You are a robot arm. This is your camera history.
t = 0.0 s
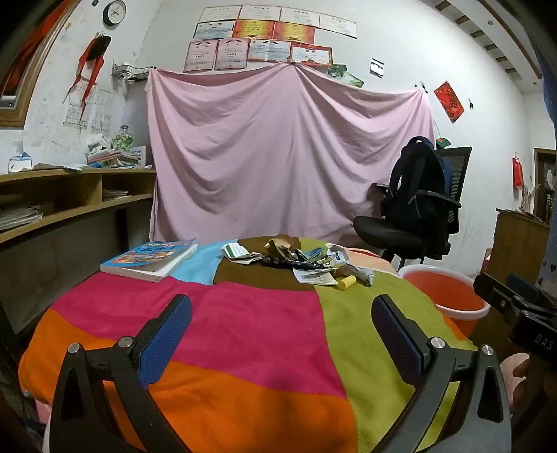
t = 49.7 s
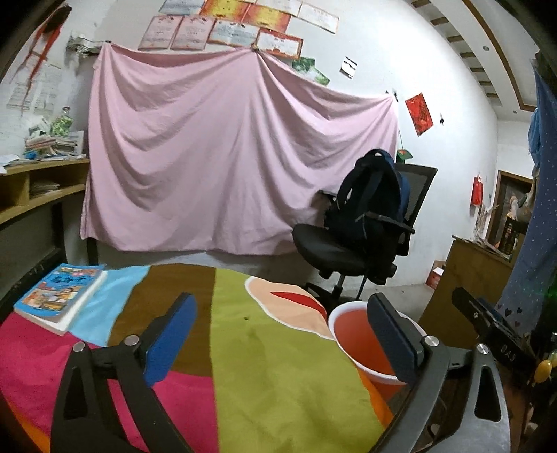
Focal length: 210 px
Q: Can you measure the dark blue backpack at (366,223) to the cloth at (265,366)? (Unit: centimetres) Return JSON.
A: {"result_cm": 70.5}
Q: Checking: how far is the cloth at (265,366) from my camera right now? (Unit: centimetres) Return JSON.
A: {"result_cm": 23.7}
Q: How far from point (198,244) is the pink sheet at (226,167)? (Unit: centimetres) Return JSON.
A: {"result_cm": 44.5}
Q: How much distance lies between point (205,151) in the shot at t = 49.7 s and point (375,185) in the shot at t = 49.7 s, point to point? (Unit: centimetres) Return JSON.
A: {"result_cm": 81.1}
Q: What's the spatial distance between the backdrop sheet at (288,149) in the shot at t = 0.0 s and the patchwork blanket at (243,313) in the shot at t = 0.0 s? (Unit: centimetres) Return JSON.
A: {"result_cm": 108.8}
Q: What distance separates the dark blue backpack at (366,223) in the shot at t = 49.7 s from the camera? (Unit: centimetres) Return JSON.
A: {"result_cm": 80.3}
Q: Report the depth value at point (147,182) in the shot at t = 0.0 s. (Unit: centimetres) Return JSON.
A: {"result_cm": 98.4}
